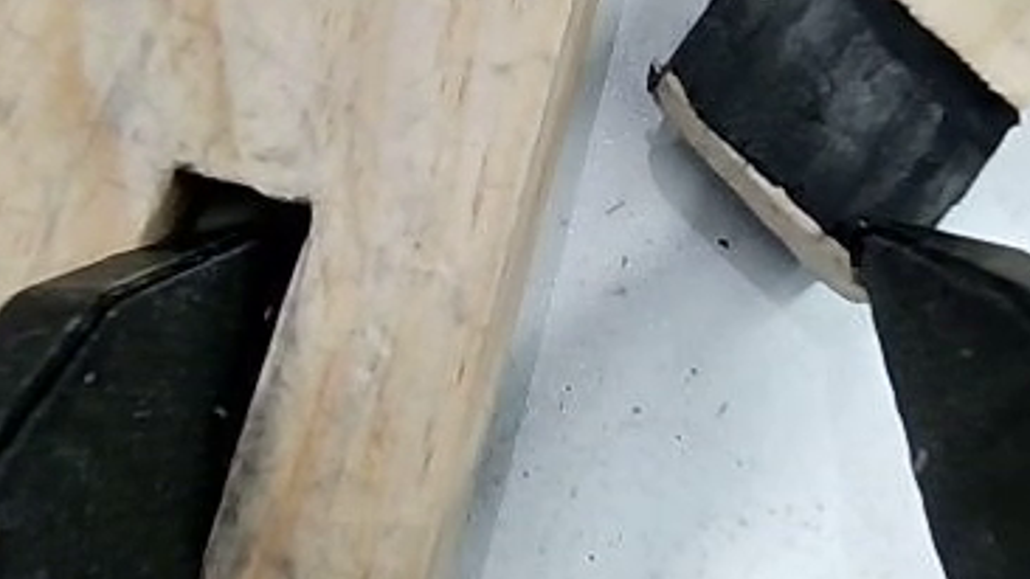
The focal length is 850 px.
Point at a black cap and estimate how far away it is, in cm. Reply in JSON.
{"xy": [851, 102], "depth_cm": 9.6}
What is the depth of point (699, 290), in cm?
10.9
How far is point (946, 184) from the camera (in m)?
0.095
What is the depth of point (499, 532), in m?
0.102
